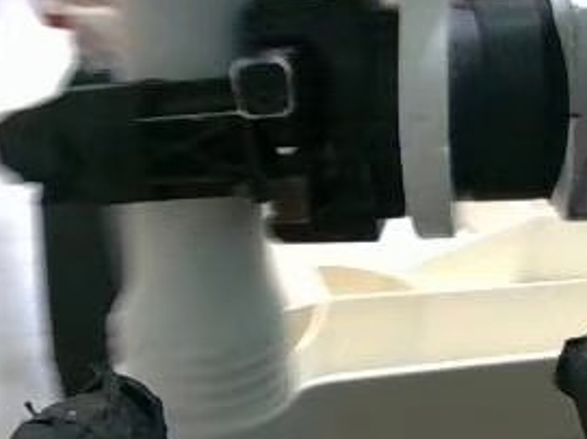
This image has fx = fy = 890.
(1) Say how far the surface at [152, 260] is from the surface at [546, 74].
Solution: 0.103 m
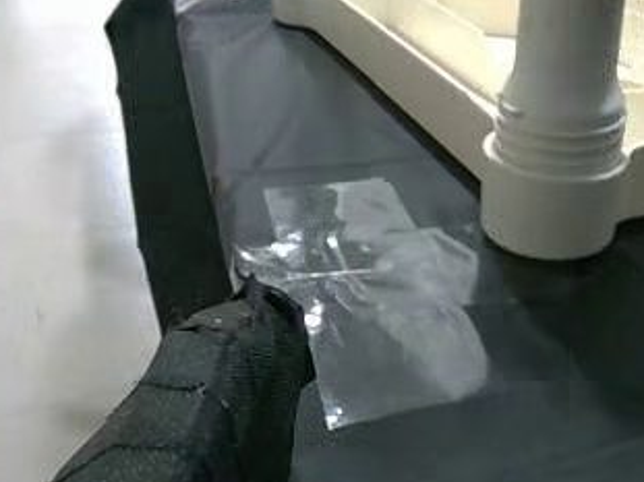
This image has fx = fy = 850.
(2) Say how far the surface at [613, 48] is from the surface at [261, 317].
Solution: 0.202 m
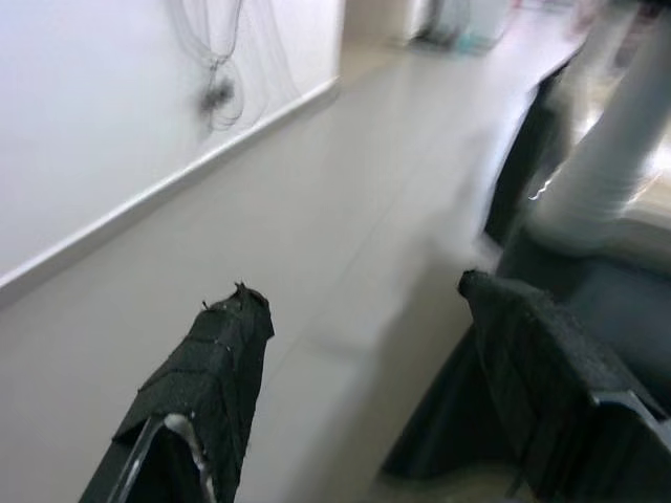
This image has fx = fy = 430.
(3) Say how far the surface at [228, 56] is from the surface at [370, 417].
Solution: 1.146 m
